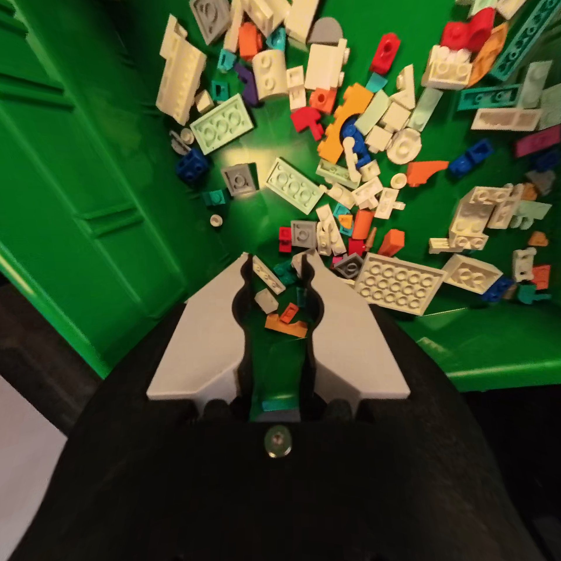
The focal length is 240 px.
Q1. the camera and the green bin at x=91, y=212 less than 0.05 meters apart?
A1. no

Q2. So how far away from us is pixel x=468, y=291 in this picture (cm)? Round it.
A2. 15 centimeters

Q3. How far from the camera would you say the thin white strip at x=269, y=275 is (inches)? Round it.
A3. 6 inches

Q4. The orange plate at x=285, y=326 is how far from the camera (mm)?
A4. 181 millimeters

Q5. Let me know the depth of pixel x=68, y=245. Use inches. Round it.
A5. 3 inches

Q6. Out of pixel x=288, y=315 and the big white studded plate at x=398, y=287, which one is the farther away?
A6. pixel x=288, y=315

